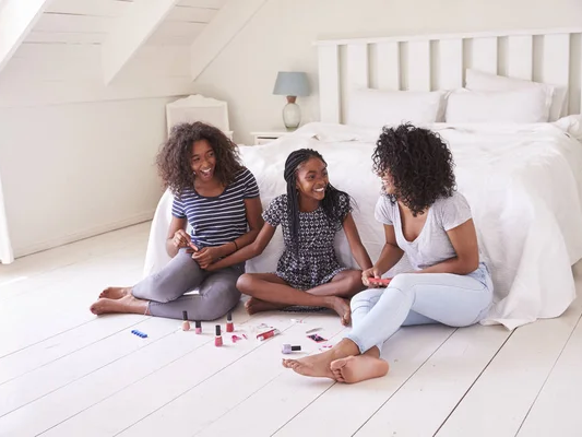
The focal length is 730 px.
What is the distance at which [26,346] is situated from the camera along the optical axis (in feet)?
8.27

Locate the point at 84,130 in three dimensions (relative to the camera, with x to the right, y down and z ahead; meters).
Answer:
(-1.22, -0.52, 4.36)

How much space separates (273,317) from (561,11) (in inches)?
98.3

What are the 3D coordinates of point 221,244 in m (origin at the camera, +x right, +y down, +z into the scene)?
(-0.27, 0.10, 2.83)

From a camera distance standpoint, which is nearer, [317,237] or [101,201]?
[317,237]

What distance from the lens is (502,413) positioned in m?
1.81

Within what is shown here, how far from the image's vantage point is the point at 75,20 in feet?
13.1

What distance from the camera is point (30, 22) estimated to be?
3.54 meters

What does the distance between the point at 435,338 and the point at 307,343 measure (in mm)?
415

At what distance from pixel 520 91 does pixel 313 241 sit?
176cm

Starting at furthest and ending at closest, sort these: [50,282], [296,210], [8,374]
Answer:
[50,282] → [296,210] → [8,374]

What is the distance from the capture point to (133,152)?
187 inches

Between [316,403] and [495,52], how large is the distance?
283 cm

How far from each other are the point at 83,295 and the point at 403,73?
2.37 meters

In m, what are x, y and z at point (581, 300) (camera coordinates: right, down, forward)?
(1.06, 0.30, 2.67)

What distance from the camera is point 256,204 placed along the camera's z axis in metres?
2.86

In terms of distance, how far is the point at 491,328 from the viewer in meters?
2.43

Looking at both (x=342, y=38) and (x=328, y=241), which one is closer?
(x=328, y=241)

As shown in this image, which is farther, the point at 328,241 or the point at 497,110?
the point at 497,110

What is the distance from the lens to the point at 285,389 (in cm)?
204

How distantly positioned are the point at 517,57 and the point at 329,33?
1205 mm

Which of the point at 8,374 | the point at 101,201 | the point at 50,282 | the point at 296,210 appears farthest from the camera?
the point at 101,201

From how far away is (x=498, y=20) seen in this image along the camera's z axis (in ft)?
13.6
